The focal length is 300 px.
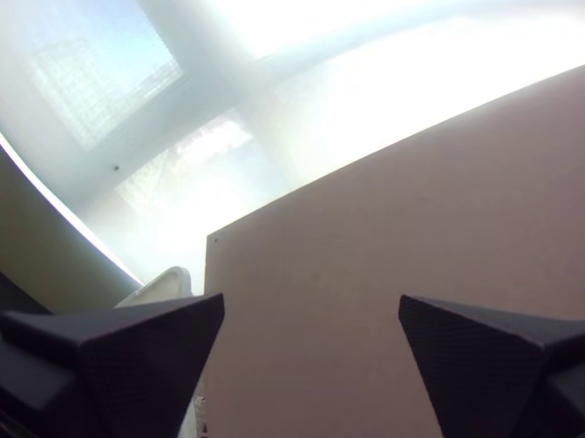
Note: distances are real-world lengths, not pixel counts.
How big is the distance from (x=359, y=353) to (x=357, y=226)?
0.177 metres

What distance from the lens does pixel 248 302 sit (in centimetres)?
40.3

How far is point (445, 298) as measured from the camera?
0.279 metres

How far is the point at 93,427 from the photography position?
39 mm

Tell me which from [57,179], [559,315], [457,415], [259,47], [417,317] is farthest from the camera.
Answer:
[57,179]

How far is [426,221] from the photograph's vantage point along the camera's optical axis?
35.5 centimetres

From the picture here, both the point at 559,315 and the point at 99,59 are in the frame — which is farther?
the point at 99,59

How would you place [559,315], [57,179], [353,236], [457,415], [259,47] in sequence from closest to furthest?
[457,415]
[559,315]
[353,236]
[259,47]
[57,179]

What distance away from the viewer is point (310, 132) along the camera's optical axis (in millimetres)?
610

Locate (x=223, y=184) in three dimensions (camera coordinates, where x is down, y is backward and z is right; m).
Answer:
(-0.078, -0.661, -0.155)

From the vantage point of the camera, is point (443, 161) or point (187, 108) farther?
point (187, 108)

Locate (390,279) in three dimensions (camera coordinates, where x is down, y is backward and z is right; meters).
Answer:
(0.070, -0.327, 0.111)

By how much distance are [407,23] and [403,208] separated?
0.394 m

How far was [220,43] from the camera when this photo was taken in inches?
18.70

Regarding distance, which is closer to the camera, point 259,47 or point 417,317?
point 417,317

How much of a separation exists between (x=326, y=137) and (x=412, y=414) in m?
0.538

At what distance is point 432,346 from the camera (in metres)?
0.079

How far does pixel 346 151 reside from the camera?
0.644m

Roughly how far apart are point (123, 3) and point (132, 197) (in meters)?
0.440

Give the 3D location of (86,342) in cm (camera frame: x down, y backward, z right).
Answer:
(2.3, -4.3, -3.9)

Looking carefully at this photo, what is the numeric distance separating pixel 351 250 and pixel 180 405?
328 mm

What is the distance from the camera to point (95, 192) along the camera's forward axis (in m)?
0.618

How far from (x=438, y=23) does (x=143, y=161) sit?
2.277ft
